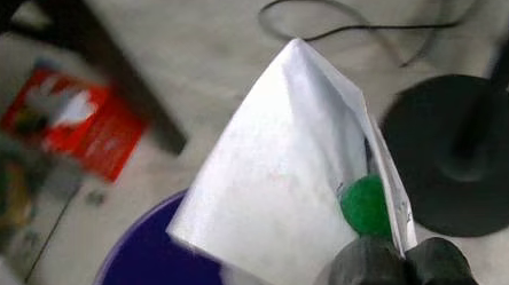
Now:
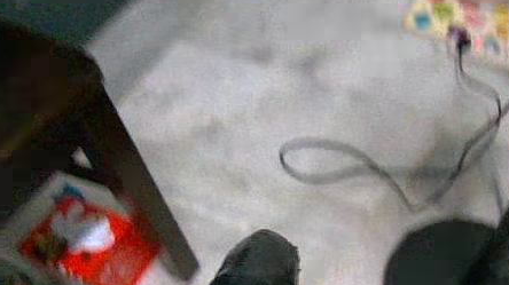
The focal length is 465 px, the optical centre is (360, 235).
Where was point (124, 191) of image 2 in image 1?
[89, 52]
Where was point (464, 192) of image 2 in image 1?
[460, 47]
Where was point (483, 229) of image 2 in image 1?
[479, 85]
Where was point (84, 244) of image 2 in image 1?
[63, 119]
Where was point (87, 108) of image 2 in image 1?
out of view
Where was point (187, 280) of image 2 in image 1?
[178, 154]
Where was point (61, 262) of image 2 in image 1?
[45, 139]
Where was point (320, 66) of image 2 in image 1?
out of view
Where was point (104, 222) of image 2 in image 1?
[82, 95]
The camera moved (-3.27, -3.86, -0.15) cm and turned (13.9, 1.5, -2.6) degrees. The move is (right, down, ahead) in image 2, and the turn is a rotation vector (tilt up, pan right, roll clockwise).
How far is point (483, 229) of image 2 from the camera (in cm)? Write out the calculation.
In image 1: (479, 85)
Lens distortion: small
Without the rotation = (479, 85) rotated by (-13.9, -1.5, 2.6) degrees = (465, 208)
Shift in y = 208 - 229 = -21 px
Pixels from centre = 208 - 235 = -27 px
Depth = (focal length · move down - pixels from centre · move ahead) / shift = (465 · (-3.86) - (-27) · (-0.15)) / (-21) = (-1794.9 - 4.05) / (-21) = -1798.95 / (-21) = 85.7 cm
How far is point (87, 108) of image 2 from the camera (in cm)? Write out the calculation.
In image 1: out of view, so can't triangulate
Depth ≈ 44.4 cm
